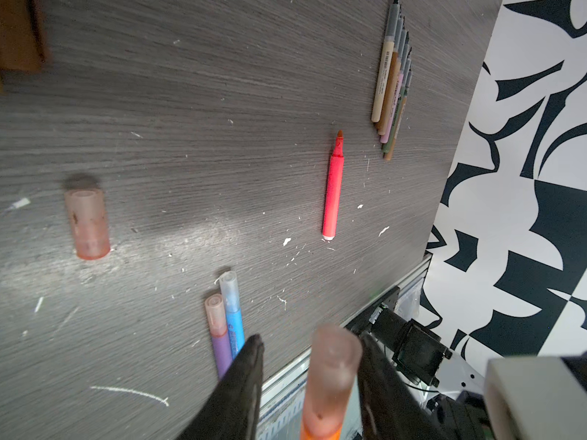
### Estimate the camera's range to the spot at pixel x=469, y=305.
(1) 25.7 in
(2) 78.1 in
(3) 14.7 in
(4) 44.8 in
1

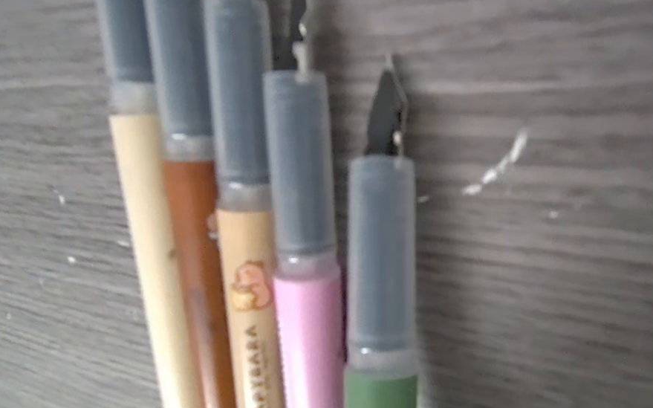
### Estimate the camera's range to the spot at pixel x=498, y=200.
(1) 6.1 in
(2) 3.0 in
2

